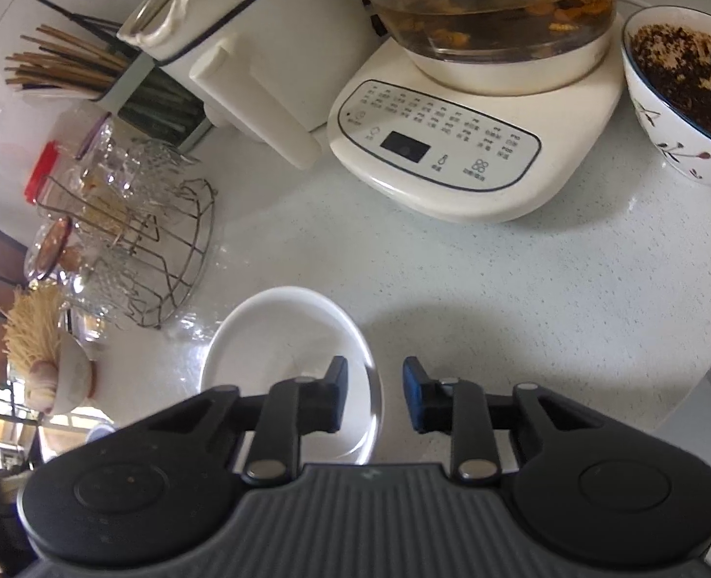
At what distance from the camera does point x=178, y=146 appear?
38.3 cm or so.
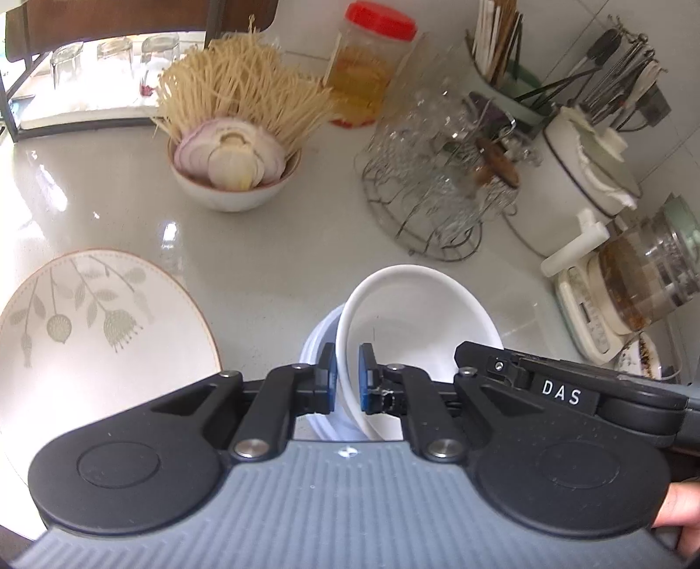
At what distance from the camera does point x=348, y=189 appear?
36.5 cm or so.
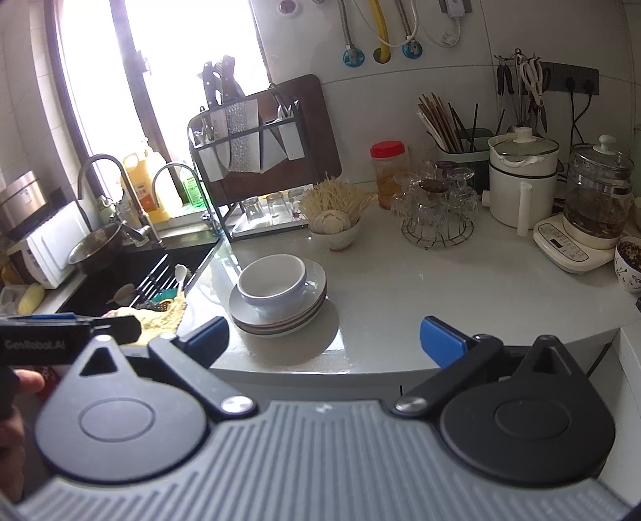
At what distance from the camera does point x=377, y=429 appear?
4.8 cm or so.
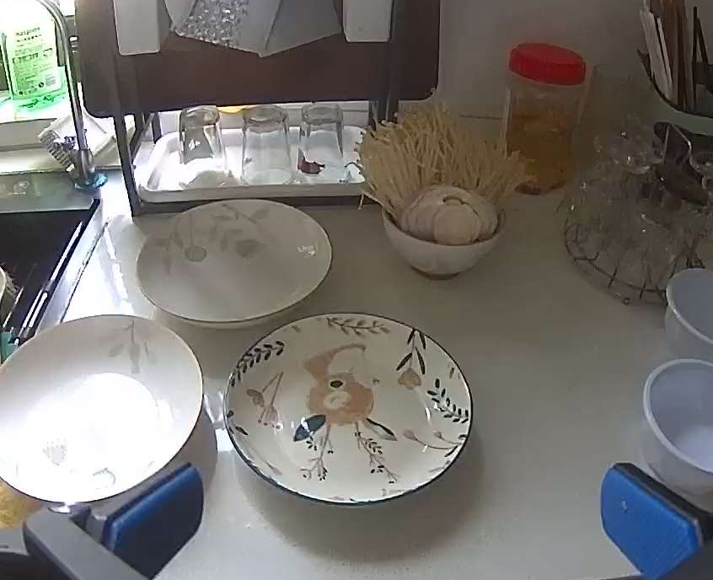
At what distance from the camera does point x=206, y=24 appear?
57.0 cm or so.
